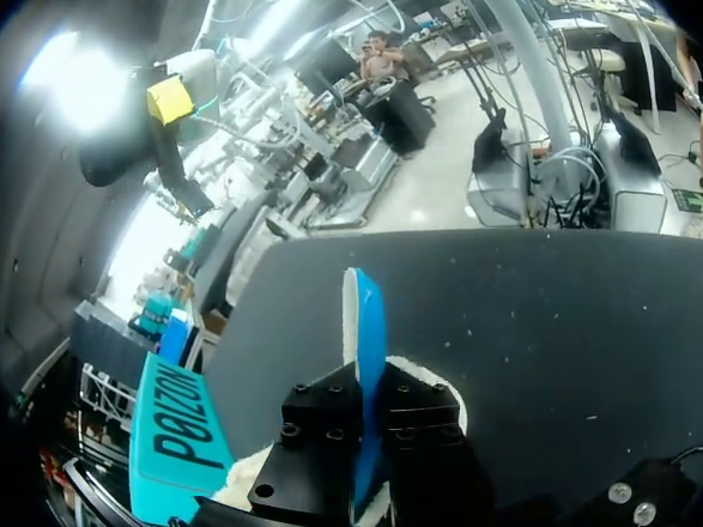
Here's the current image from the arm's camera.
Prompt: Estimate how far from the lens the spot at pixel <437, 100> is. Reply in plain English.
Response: That's 7.8 feet.

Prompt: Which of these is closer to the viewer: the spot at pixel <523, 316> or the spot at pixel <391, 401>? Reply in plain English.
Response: The spot at pixel <391, 401> is nearer.

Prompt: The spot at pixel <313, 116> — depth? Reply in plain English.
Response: Maybe 7.0 feet.

